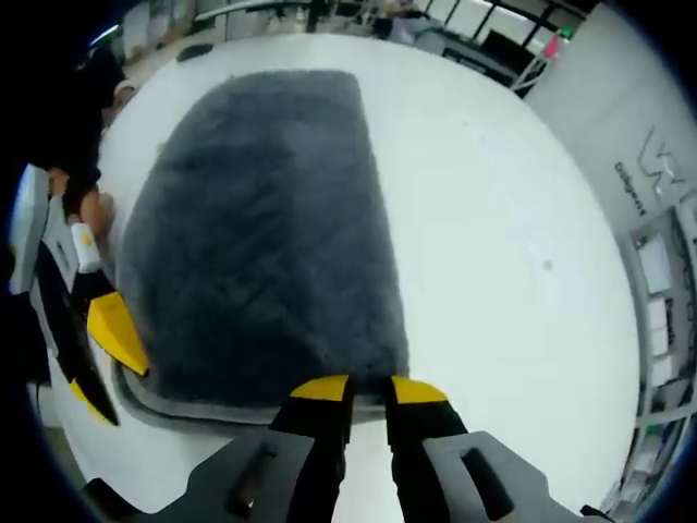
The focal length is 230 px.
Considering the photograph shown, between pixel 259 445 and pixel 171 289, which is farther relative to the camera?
pixel 171 289

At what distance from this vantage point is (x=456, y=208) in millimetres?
189

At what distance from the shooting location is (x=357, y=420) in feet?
0.372

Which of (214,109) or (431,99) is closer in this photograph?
(214,109)

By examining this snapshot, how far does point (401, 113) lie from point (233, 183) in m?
0.216

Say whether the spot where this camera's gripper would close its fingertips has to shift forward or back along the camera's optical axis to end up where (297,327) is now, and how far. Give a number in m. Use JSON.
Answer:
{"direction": "back", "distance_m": 0.022}

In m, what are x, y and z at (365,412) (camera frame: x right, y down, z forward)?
(0.001, 0.080, 0.114)

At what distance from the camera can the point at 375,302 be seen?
11.8cm

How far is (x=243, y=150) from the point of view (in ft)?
0.403

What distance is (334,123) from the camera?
15.2cm

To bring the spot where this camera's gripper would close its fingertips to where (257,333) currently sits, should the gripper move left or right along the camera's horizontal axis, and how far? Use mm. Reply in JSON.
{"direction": "left", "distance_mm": 62}

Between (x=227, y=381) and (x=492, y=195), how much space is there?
0.276 metres

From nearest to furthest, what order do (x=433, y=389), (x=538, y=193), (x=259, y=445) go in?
(x=259, y=445) < (x=433, y=389) < (x=538, y=193)

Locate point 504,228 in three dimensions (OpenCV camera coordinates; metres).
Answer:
(0.142, -0.044, 0.200)

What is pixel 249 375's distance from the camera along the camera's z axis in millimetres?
93

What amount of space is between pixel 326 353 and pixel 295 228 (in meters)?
0.067

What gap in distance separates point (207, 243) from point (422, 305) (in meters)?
0.137

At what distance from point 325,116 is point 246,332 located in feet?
0.547

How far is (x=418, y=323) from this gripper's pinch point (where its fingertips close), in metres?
0.037

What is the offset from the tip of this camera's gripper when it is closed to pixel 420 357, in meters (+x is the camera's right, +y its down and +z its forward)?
(0.025, -0.001, 0.009)

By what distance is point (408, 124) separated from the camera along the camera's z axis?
22.2 centimetres

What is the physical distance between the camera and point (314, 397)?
0.265 ft

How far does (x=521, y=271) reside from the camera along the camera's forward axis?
0.186 metres

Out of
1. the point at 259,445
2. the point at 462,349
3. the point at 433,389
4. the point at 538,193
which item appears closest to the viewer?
the point at 259,445

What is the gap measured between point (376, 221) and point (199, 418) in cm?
15.9

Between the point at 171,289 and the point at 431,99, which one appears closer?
the point at 171,289

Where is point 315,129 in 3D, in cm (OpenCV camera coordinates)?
(-3.6, -10.7, 14.6)
